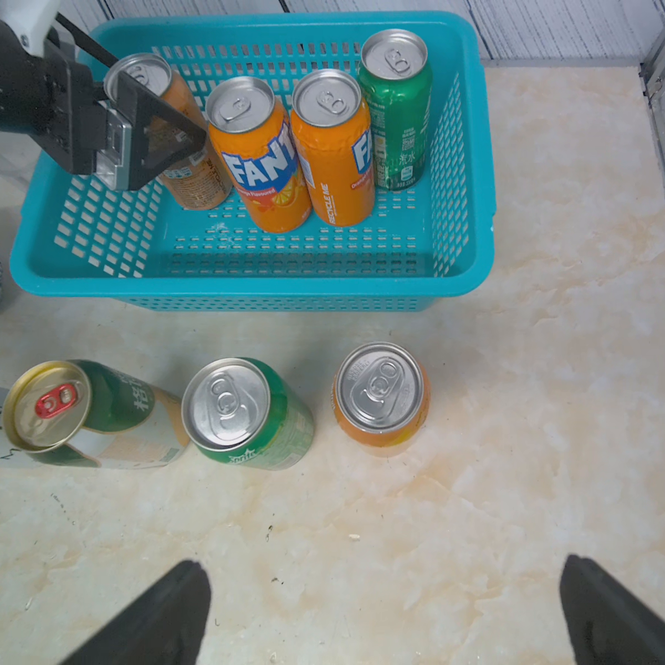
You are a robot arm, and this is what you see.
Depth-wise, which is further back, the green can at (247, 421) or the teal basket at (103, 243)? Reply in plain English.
When the green can at (247, 421) and the teal basket at (103, 243) are compared by camera distance, the farther is the teal basket.
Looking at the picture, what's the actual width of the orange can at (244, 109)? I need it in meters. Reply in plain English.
The estimated width of the orange can at (244, 109) is 0.056 m.
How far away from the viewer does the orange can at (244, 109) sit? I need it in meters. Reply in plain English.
The depth of the orange can at (244, 109) is 0.281 m.
